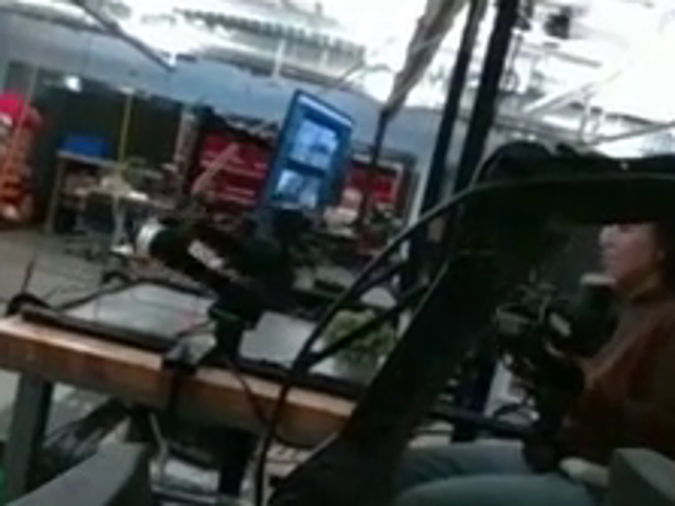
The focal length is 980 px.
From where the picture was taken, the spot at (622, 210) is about 59.7 centimeters away.
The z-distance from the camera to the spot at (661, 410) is 62.1 centimeters.
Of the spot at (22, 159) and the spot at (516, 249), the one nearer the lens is the spot at (516, 249).
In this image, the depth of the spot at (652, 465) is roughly 9.9 centimeters.
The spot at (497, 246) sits 60.0 centimeters from the camera.
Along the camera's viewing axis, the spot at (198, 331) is 189.1 centimeters out.
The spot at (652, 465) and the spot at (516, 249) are 50.7 centimeters apart.
